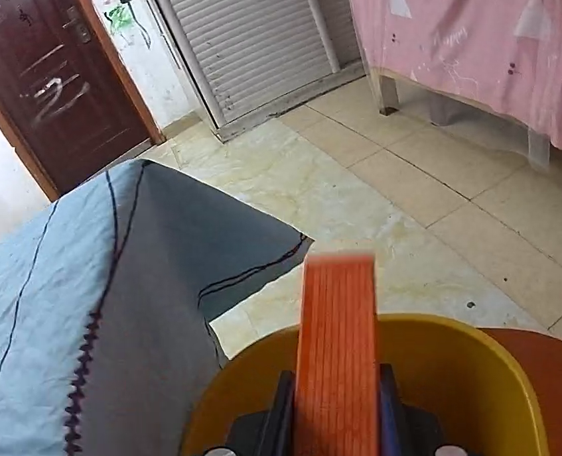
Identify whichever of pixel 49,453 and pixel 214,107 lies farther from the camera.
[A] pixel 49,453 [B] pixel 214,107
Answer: B
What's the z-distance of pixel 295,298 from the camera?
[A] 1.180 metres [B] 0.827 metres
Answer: A
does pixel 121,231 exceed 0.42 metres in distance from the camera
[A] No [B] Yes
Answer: A
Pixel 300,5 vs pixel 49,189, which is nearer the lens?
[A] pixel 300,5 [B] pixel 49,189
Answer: A
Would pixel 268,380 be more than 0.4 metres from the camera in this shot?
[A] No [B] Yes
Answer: A
